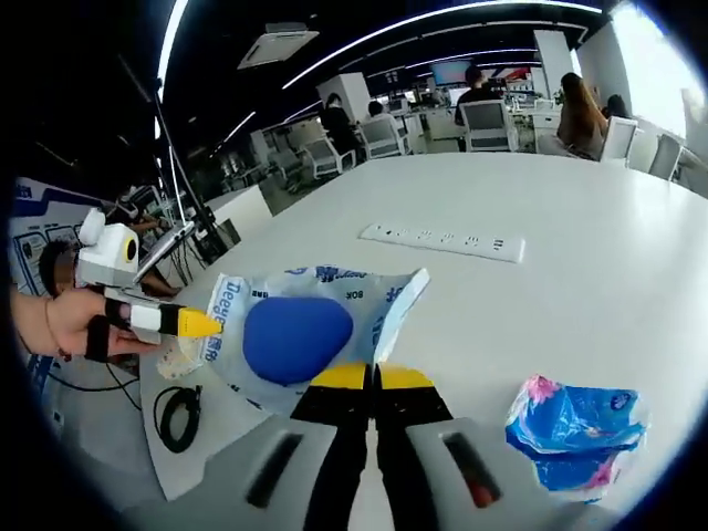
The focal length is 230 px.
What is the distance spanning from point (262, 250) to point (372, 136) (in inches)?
102.85

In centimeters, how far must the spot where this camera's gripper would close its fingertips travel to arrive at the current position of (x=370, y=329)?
2.0

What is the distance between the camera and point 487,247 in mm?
314

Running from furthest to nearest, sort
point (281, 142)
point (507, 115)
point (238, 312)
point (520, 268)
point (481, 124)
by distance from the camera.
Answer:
point (281, 142) → point (481, 124) → point (507, 115) → point (520, 268) → point (238, 312)

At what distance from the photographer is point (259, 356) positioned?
0.158 meters

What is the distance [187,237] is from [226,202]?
1495mm

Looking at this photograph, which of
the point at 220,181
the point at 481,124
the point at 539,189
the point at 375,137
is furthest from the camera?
the point at 220,181

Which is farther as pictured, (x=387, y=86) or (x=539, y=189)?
(x=387, y=86)

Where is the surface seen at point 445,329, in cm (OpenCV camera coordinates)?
(8.5, 7.7, 23.2)

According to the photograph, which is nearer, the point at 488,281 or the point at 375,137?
the point at 488,281

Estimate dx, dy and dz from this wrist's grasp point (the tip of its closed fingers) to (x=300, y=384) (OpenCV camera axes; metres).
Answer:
(-0.056, 0.030, 0.008)

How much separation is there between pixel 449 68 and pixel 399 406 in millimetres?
3370

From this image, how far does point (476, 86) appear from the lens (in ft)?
5.625

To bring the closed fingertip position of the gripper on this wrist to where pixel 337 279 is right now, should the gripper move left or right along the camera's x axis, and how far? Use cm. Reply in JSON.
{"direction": "left", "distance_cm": 3.4}

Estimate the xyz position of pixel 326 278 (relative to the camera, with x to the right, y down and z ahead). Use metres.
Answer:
(-0.032, 0.017, 0.187)

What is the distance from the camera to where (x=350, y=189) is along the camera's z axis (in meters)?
0.747

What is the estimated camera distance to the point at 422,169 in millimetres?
708

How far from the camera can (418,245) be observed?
372 millimetres

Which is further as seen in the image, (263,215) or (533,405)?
(263,215)

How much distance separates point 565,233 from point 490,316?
21.7cm

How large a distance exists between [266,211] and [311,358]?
217.5cm

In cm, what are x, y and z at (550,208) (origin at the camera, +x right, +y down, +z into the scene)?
(35.1, -9.4, 33.6)

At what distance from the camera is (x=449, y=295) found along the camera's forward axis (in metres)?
0.268

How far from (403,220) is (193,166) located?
5.443 meters

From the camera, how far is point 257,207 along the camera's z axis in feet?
6.444

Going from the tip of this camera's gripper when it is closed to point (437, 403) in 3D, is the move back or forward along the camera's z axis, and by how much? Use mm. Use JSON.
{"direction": "back", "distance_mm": 57}

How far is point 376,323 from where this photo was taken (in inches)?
5.58
